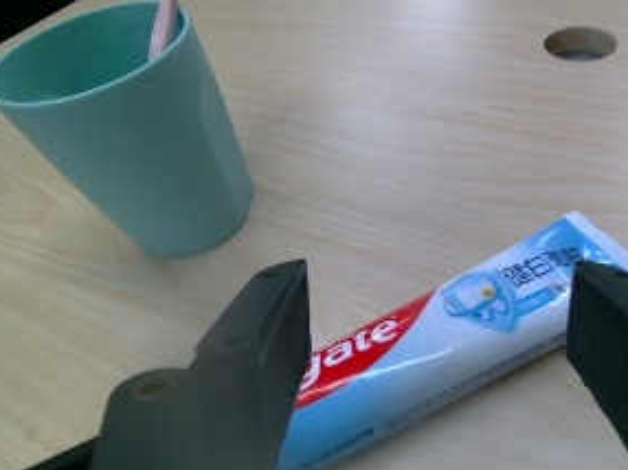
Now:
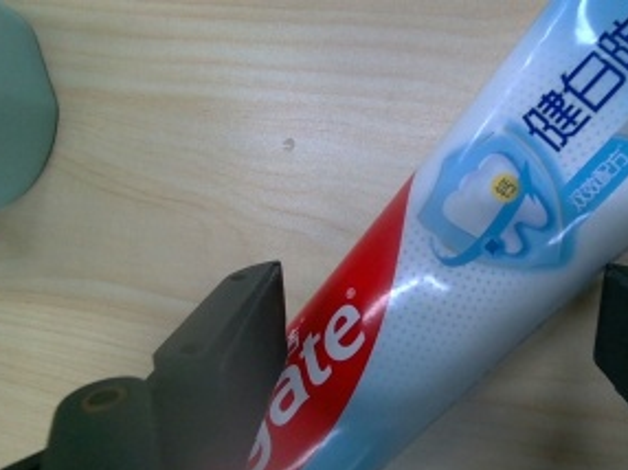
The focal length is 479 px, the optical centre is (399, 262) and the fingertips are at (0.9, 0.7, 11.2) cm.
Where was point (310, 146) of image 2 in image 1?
[382, 273]
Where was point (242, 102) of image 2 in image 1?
[353, 246]
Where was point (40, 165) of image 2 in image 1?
[215, 244]
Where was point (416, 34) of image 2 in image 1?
[455, 241]
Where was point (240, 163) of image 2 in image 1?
[338, 272]
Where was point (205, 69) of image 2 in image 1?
[340, 228]
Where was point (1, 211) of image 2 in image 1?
[172, 260]
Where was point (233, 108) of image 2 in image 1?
[346, 248]
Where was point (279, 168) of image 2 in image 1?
[360, 279]
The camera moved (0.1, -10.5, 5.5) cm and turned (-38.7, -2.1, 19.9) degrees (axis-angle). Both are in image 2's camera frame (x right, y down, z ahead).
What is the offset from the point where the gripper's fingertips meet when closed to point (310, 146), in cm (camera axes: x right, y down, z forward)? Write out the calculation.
Same point in image 1: (382, 273)
Lens distortion: small
Without the rotation = (382, 273) rotated by (38.7, 2.1, -19.9) degrees = (337, -91)
Shift in y = -91 - 146 = -237 px
Pixels from centre = -91 - 262 = -353 px
Depth = (focal length × move down - pixels from centre × move ahead) / shift = (479 × (-10.5) - (-353) × 5.5) / (-237) = (-5029.5 - (-1941.5)) / (-237) = -3088 / (-237) = 13.0 cm
Right of the camera = (x - centre x) × depth / focal length = (310 - 399) × 13.0 / 479 = -2.4 cm
Down from the camera = (y - centre y) × depth / focal length = (146 - 262) × 13.0 / 479 = -3.1 cm
Offset = (right, down, depth) - fingertips = (-2.4, -3.1, 13.0) - (0.9, 0.7, 11.2) = (-3.3, -3.8, 1.8) cm
Between the fingers? no
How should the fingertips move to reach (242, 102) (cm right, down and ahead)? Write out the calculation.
Same point in image 1: (353, 246)
Lens distortion: small
Without the rotation = (353, 246) rotated by (38.7, 2.1, -19.9) degrees = (288, -117)
Shift in y = -117 - 102 = -219 px
Pixels from centre = -117 - 262 = -379 px
Depth = (focal length × move down - pixels from centre × move ahead) / shift = (479 × (-10.5) - (-379) × 5.5) / (-219) = (-5029.5 - (-2084.5)) / (-219) = -2945 / (-219) = 13.4 cm
Right of the camera = (x - centre x) × depth / focal length = (242 - 399) × 13.4 / 479 = -4.4 cm
Down from the camera = (y - centre y) × depth / focal length = (102 - 262) × 13.4 / 479 = -4.5 cm
Offset = (right, down, depth) - fingertips = (-4.4, -4.5, 13.4) - (0.9, 0.7, 11.2) = (-5.3, -5.2, 2.2) cm
Between the fingers? no
